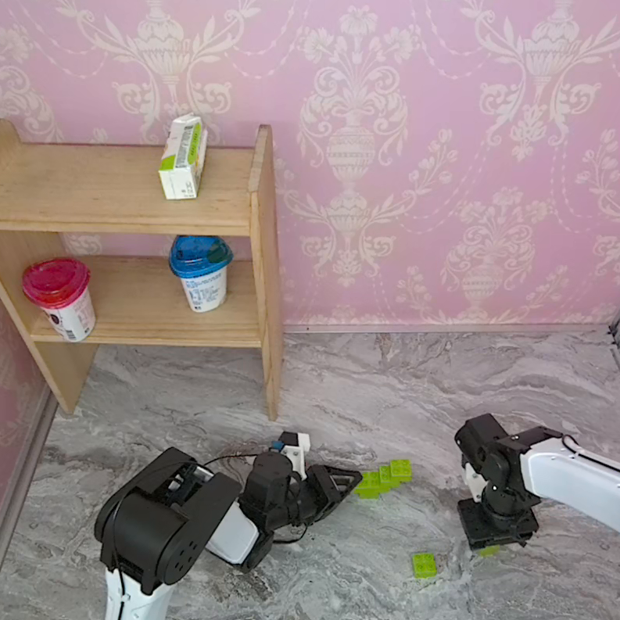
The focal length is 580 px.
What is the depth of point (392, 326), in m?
1.255
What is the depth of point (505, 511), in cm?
77.5
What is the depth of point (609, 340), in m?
1.239
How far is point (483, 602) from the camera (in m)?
0.869
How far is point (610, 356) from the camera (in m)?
1.193
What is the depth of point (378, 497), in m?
0.980
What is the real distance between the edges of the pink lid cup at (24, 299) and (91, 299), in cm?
9.0
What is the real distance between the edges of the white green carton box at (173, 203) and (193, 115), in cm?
15.1
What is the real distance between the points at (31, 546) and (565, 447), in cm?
81.0
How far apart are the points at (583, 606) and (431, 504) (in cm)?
26.5
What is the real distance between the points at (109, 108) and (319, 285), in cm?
48.4
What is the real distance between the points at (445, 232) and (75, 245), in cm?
69.8
